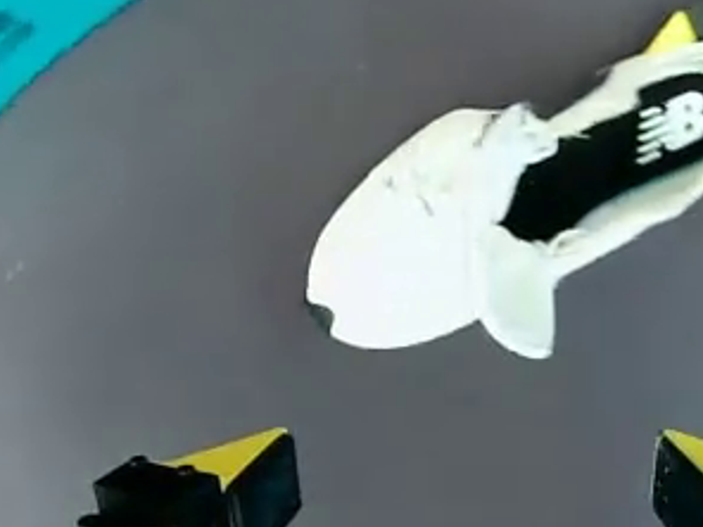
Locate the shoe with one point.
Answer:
(507,202)

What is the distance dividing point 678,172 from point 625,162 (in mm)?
32

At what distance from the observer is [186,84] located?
30.8cm

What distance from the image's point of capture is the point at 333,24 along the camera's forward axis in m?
0.293

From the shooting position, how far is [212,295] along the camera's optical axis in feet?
1.069

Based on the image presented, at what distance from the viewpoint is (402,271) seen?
0.245 m

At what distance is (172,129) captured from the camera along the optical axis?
1.029ft

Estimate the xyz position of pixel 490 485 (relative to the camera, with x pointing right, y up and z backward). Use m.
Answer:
(0.092, -0.160, -0.325)

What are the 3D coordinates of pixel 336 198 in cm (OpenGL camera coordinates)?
(-1.0, 4.0, -30.8)

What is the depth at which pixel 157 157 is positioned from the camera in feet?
1.041

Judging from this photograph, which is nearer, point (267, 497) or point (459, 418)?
point (267, 497)

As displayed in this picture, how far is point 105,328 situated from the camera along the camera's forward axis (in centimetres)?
34.0

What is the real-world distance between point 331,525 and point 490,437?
13.9 centimetres

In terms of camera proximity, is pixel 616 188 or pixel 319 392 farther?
pixel 319 392

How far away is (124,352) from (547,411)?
0.995 feet

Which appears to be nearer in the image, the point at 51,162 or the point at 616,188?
the point at 616,188

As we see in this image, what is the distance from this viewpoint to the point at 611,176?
0.822 feet

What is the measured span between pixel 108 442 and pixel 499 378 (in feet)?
1.013
